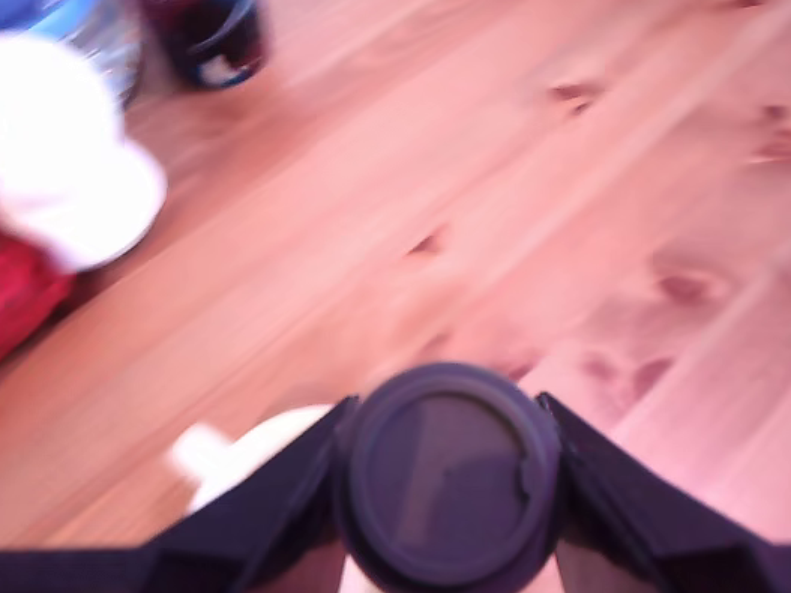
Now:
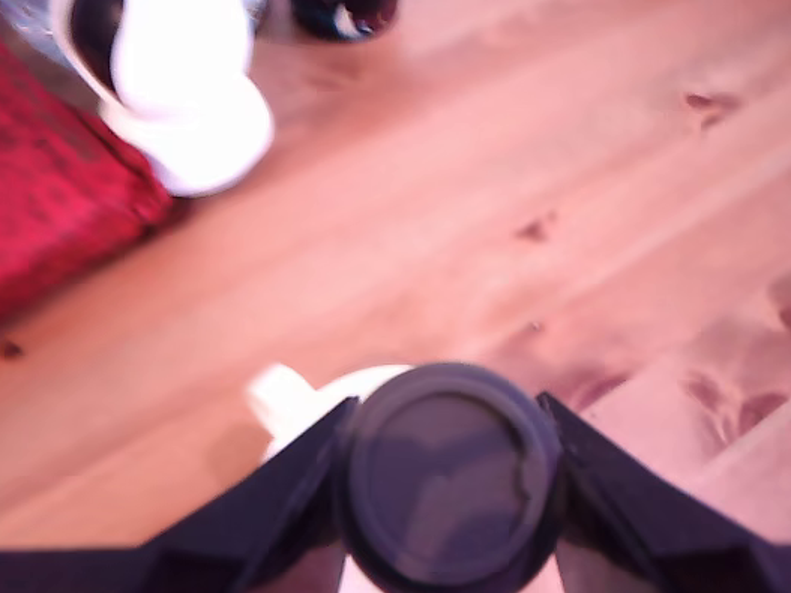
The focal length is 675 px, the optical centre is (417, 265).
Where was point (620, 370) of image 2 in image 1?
[523, 362]
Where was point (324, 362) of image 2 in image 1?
[246, 409]
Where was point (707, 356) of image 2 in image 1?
[599, 335]
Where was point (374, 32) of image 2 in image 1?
[251, 72]
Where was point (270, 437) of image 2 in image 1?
[208, 490]
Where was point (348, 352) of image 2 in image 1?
[271, 393]
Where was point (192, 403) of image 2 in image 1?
[128, 471]
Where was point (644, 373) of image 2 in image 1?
[544, 361]
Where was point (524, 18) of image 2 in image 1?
[394, 34]
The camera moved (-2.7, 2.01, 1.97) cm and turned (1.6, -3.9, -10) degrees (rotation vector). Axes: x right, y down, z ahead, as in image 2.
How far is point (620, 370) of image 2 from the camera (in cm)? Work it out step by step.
In image 1: (523, 362)
Lens distortion: small
Without the rotation = (523, 362) rotated by (-1.6, 3.9, 10) degrees = (551, 404)
Parallax in x = 551 - 620 = -69 px
Pixels from centre = 551 - 417 = 134 px
Depth = (focal length * move right - pixels from centre * move ahead) / parallax = (675 * (-2.7) - 134 * 1.97) / (-69) = (-1822.5 - 263.98) / (-69) = -2086.48 / (-69) = 30.2 cm
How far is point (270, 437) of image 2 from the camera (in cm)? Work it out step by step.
In image 1: (208, 490)
Lens distortion: small
Without the rotation = (208, 490) rotated by (-1.6, 3.9, 10) degrees = (219, 471)
Parallax in x = 219 - 270 = -51 px
Pixels from centre = 219 - 417 = -198 px
Depth = (focal length * move right - pixels from centre * move ahead) / parallax = (675 * (-2.7) - (-198) * 1.97) / (-51) = (-1822.5 - (-390.06)) / (-51) = -1432.44 / (-51) = 28.1 cm
